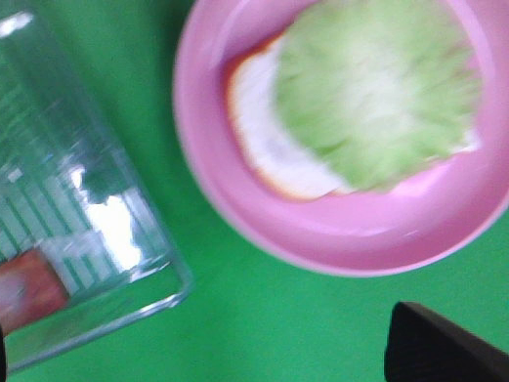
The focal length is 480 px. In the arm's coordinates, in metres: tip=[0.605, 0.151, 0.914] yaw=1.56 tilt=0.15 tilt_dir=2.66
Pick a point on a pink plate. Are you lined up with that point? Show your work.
Pink plate: pixel (358, 234)
Spot straight below the gripper: (168, 197)
Gap right in the picture ~ 0.118 m
Gap up in the picture ~ -0.021 m
Picture right, in the arm's axes = (cos(yaw), sin(yaw)) = (cos(1.56), sin(1.56)) = (0.011, 1.000)
Picture up, in the arm's axes = (-sin(yaw), cos(yaw)) = (-1.000, 0.011)
Move = gap right * picture right + gap up * picture up = 0.118 * (0.011, 1.000) + (-0.021) * (-1.000, 0.011) = (0.022, 0.118) m
Target = tip + move = (0.605, 0.151) + (0.022, 0.118) = (0.627, 0.269) m
Distance to move = sqrt(0.022**2 + 0.118**2) = 0.120 m
Lined up (within 0.02 m)? 0.120 >= 0.02, so no
